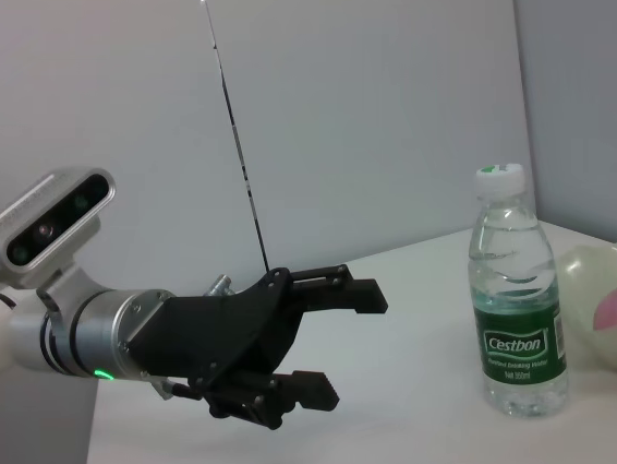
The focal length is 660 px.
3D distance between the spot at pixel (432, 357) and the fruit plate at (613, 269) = 18.9 cm.
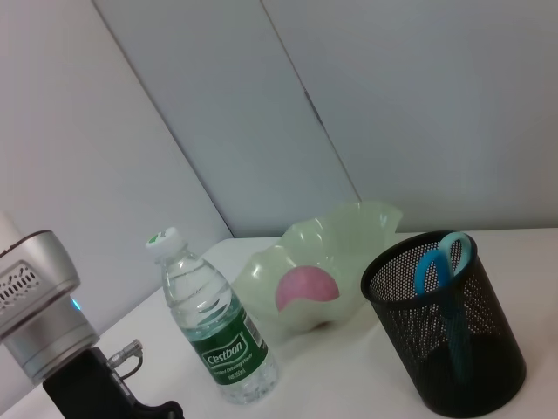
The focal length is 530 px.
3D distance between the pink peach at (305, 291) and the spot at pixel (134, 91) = 55.3 cm.
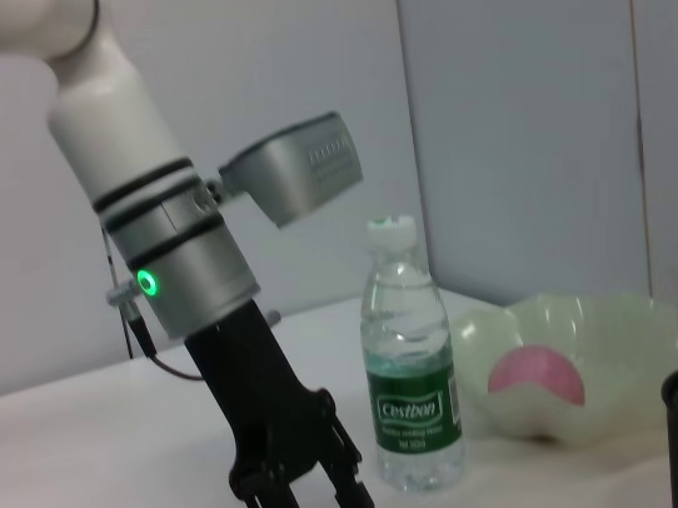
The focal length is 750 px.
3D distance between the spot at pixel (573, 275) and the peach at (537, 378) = 26.0 cm.
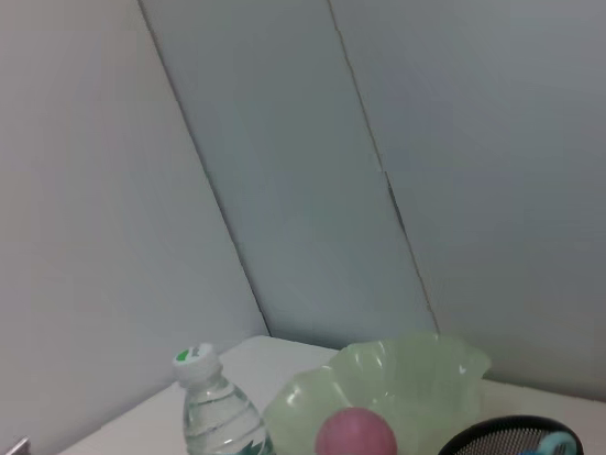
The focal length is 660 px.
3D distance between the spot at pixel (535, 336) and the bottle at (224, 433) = 29.3 cm.
